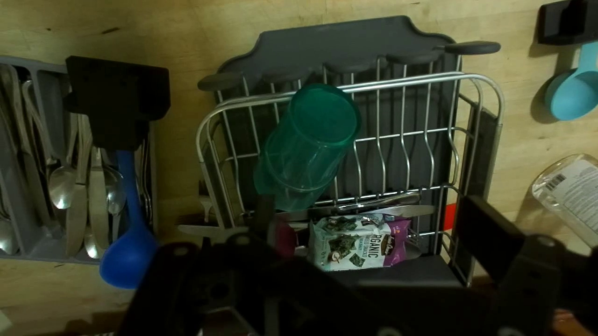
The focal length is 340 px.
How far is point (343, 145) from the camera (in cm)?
29.7
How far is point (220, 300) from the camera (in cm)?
11.6
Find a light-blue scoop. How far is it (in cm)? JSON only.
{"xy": [572, 91], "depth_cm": 46.1}
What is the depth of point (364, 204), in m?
0.480
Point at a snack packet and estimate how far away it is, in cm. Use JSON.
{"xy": [356, 241], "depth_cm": 46.5}
